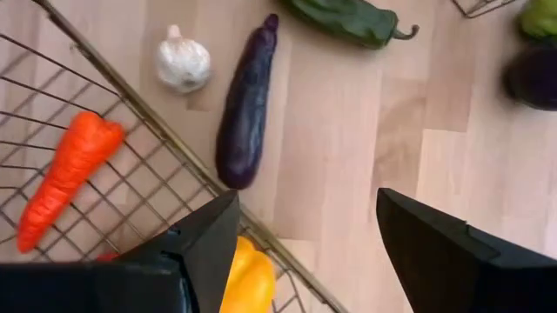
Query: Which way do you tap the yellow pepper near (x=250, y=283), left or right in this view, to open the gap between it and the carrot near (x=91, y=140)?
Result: right
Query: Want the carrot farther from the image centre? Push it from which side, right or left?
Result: right
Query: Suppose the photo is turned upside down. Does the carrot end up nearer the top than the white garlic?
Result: yes
